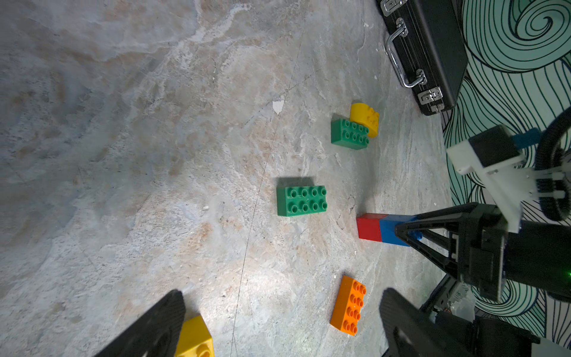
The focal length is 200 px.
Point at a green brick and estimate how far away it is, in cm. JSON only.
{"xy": [300, 200], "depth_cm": 23.8}
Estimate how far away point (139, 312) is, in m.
0.162
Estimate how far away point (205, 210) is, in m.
0.195
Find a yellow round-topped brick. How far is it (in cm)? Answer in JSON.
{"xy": [363, 115], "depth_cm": 32.4}
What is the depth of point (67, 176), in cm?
14.4
